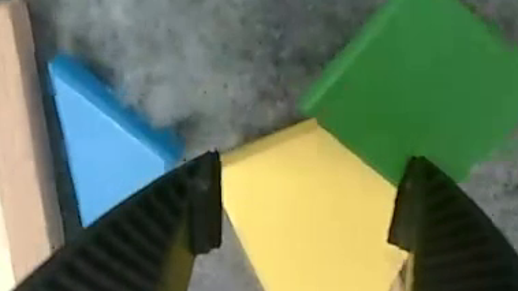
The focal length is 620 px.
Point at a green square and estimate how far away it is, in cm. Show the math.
Position in the image: (429, 75)
Endpoints: (367, 162), (486, 22)
Apparent span = sqrt((486 - 367)^2 + (162 - 22)^2) = 184 px
Actual span ≈ 3.7 cm
Depth = focal length * actual span / apparent span = 620 * 3.7 / 184 = 12.5 cm
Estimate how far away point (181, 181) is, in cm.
11.3
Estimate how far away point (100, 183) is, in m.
0.137
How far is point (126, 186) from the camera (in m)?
0.136
